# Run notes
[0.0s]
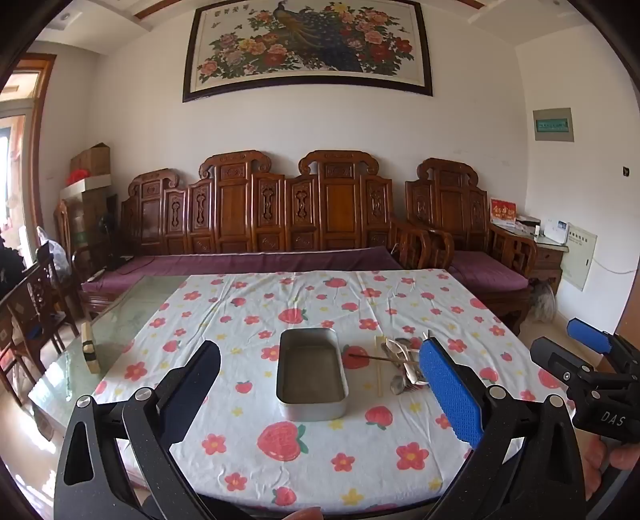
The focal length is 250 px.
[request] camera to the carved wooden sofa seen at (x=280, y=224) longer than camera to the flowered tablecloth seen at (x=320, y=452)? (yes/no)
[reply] yes
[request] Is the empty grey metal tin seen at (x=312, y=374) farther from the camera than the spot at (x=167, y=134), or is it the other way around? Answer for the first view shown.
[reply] spot at (x=167, y=134)
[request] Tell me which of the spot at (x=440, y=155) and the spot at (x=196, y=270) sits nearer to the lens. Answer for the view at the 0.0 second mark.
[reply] spot at (x=196, y=270)
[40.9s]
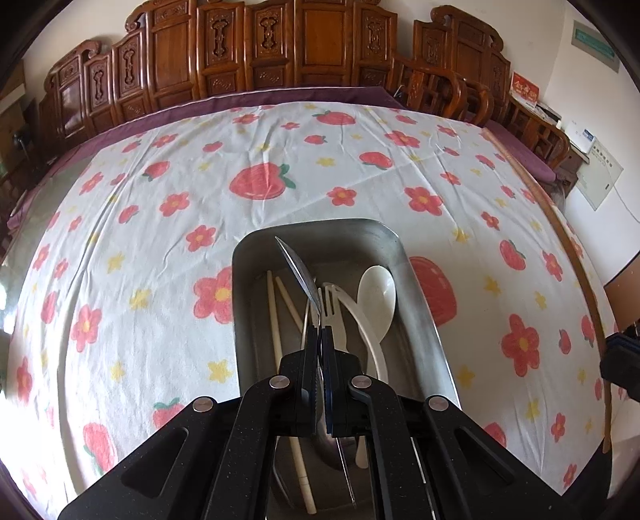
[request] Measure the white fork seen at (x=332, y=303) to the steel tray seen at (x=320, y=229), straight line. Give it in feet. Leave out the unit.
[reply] 0.2
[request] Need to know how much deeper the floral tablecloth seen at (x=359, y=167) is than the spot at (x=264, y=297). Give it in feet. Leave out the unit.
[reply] 0.4
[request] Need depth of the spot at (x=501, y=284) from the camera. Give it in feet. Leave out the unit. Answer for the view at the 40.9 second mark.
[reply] 0.7
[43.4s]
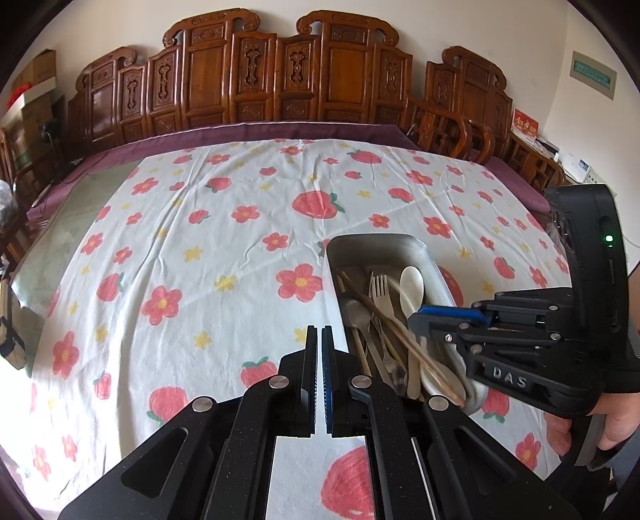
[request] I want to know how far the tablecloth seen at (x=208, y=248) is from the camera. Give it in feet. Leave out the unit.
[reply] 1.0
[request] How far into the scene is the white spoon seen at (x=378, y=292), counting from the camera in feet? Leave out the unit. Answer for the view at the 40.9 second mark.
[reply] 0.6
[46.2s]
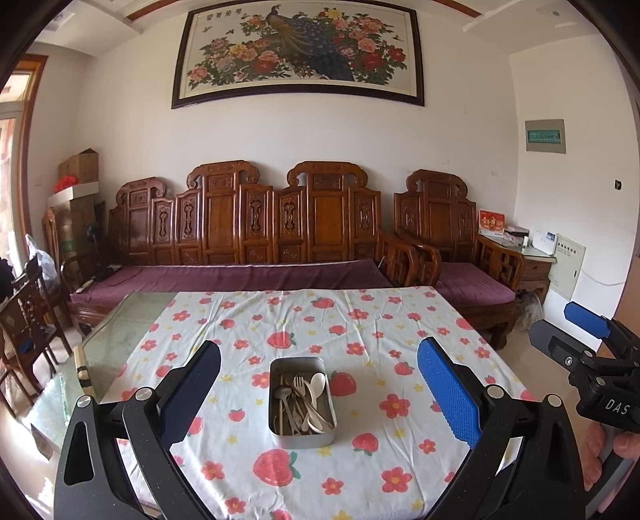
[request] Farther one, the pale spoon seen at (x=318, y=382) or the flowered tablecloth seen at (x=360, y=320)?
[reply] flowered tablecloth
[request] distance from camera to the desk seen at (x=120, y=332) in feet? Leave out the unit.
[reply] 2.0
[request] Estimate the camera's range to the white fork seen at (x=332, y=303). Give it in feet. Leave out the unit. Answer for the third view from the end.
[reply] 0.6
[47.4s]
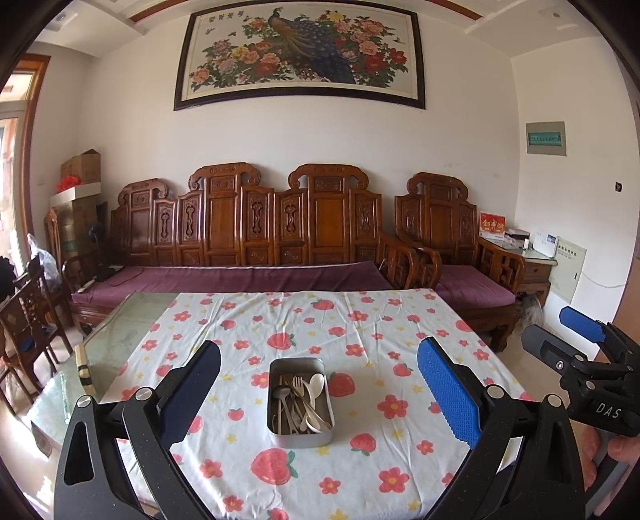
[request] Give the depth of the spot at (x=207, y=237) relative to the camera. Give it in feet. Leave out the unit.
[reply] 5.0
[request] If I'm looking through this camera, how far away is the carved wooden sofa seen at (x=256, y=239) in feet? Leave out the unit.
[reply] 5.1
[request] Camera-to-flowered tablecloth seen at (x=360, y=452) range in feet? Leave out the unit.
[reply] 1.2
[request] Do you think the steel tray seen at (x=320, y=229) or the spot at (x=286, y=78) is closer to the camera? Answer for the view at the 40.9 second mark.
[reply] steel tray seen at (x=320, y=229)
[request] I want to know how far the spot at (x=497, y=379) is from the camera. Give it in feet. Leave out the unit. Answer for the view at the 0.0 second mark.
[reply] 1.3
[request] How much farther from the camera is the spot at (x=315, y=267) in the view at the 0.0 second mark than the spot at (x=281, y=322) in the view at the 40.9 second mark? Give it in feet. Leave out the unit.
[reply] 3.6
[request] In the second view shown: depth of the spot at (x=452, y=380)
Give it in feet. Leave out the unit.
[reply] 0.4
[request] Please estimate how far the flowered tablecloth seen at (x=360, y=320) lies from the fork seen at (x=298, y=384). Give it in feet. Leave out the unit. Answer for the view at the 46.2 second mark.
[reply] 1.1
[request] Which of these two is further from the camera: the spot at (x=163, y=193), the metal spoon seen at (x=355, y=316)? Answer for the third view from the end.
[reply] spot at (x=163, y=193)
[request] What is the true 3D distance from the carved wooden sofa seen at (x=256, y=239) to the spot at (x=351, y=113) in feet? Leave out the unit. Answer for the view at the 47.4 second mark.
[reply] 3.5
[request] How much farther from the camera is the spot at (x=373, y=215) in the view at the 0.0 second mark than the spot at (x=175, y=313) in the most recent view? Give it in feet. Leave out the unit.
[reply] 2.5
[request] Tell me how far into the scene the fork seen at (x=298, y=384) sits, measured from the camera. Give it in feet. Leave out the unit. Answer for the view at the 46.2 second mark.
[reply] 1.7
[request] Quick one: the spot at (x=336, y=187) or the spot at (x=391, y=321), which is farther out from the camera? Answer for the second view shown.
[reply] spot at (x=336, y=187)
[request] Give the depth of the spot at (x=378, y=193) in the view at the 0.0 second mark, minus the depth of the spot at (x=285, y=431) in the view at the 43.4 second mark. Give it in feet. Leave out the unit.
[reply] 4.8
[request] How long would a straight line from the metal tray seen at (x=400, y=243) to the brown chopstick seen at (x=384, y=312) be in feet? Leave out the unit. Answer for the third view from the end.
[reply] 0.3
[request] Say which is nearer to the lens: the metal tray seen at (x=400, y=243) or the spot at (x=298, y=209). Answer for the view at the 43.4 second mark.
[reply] metal tray seen at (x=400, y=243)
